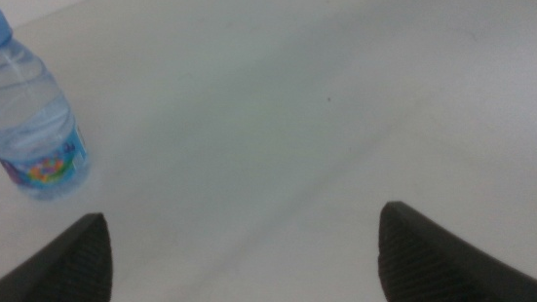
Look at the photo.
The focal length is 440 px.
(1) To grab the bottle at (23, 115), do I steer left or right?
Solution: Left.
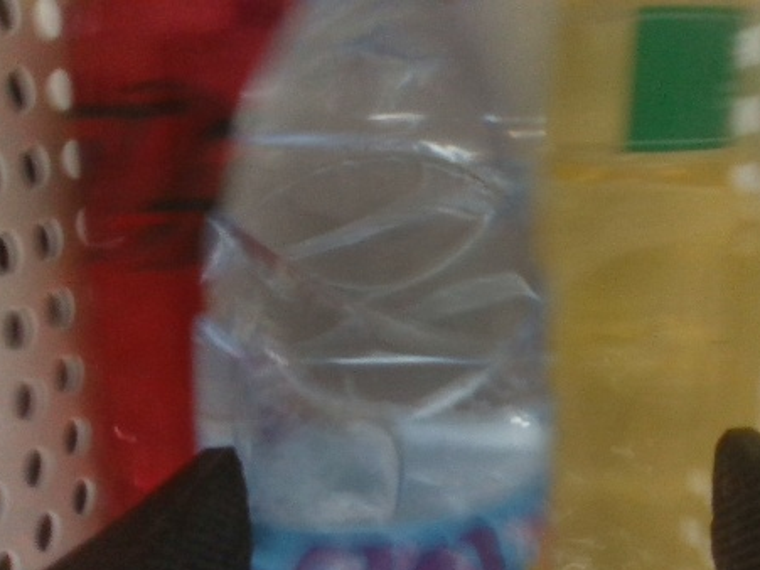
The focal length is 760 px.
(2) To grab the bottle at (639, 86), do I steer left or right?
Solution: Right.
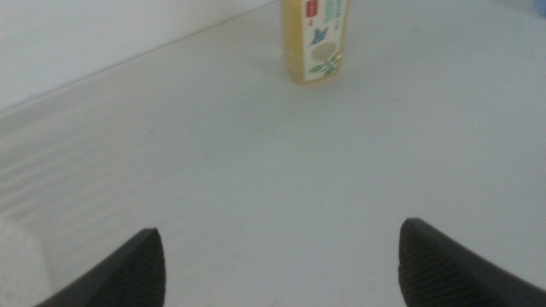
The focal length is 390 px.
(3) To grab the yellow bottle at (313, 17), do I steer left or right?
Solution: Right.
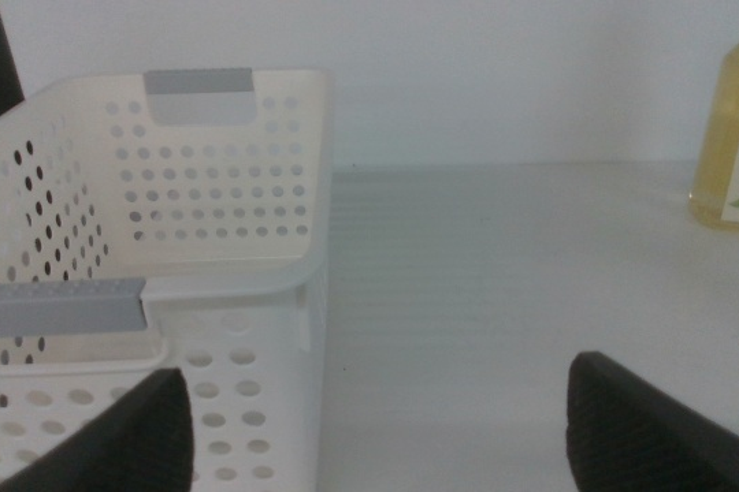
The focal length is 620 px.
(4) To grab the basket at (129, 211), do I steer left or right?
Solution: Left.
